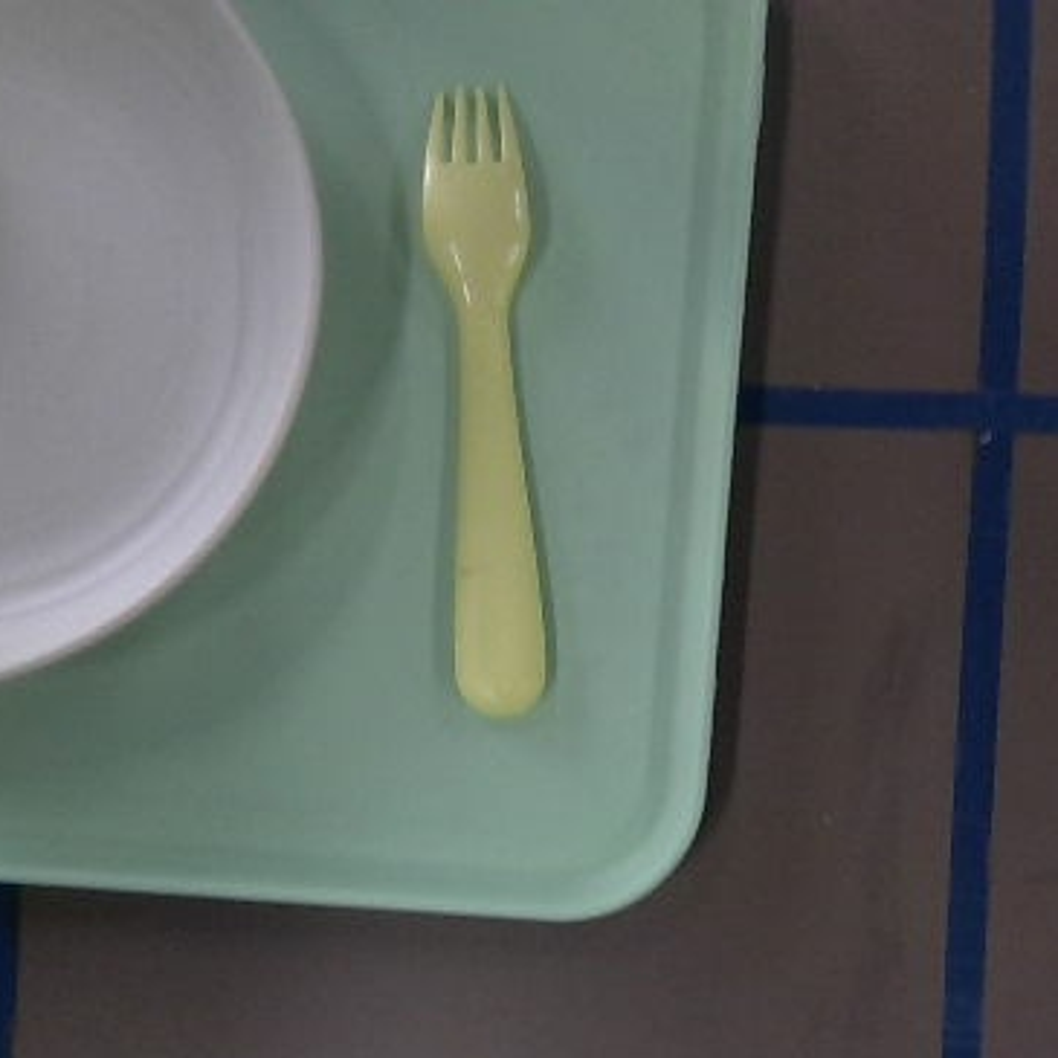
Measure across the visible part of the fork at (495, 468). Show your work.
Real size ≈ 15.6 cm
Edge pixels: (468, 90), (513, 717)
Size in the image = √((513 − 468)² + (717 − 90)²) = 629 px
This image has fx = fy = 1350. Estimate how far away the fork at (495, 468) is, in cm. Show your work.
Distance from the camera = focal length × real size / size in the image = 1350 × 15.6 / 629 = 33.5 cm
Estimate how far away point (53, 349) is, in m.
0.331
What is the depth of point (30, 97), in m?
0.329
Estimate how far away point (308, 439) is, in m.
0.334
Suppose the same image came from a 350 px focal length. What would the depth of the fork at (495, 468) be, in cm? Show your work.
Distance from the camera = focal length × real size / size in the image = 350 × 15.6 / 629 = 8.7 cm
